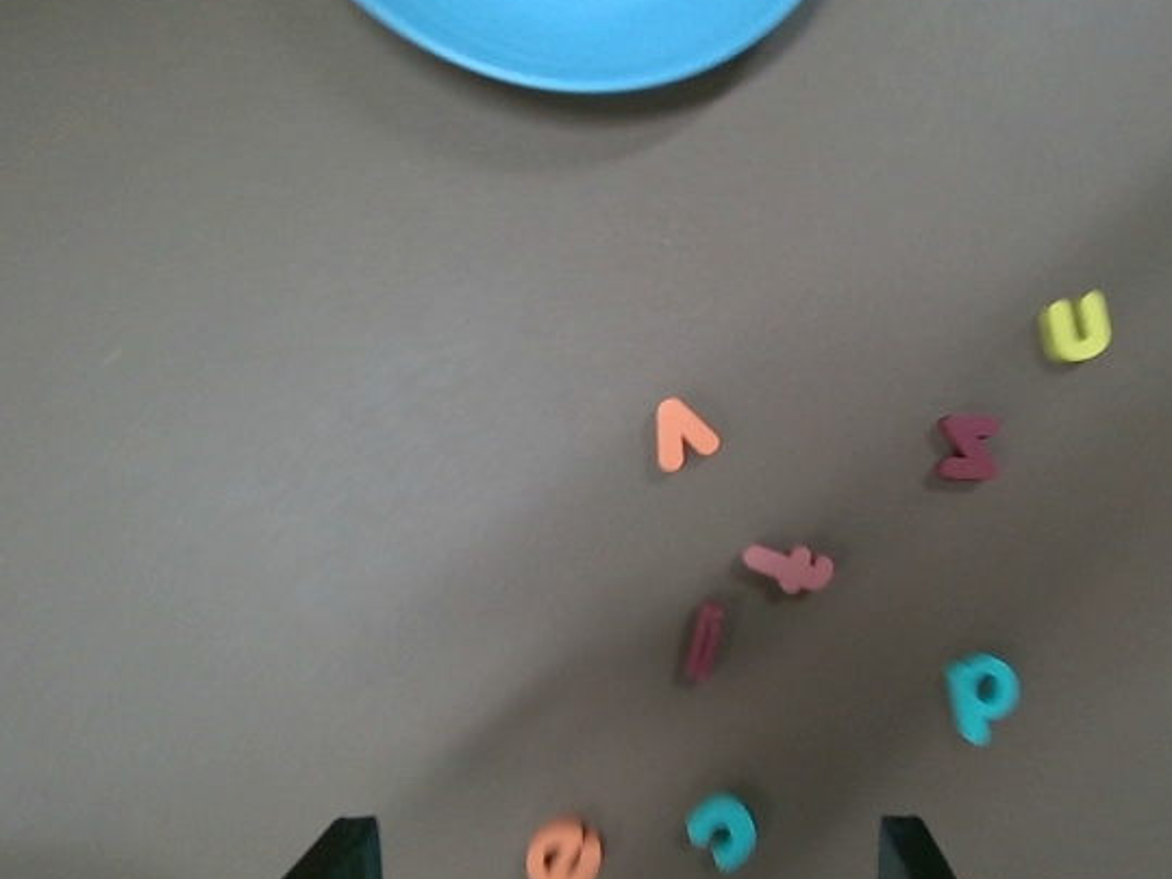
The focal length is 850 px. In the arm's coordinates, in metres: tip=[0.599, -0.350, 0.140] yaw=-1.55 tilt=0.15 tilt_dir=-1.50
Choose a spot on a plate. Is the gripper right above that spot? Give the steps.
Plate: at (551, 38)
Where the gripper would land: (596, 657)
Offset right in the image ~ -0.011 m
Offset up in the image ~ 0.215 m
Image right, in the arm's axes = (cos(yaw), sin(yaw)) = (cos(-1.55), sin(-1.55)) = (0.021, -1.000)
Image up, in the arm's axes = (-sin(yaw), cos(yaw)) = (1.000, 0.021)
Move = offset right * image right + offset up * image up = -0.011 * (0.021, -1.000) + 0.215 * (1.000, 0.021) = (0.215, 0.016) m
New position = tip + move = (0.599, -0.350) + (0.215, 0.016) = (0.814, -0.334) m
Distance to move = sqrt(0.215**2 + 0.016**2) = 0.216 m
Lined up (within 0.02 m)? 0.216 >= 0.02, so no
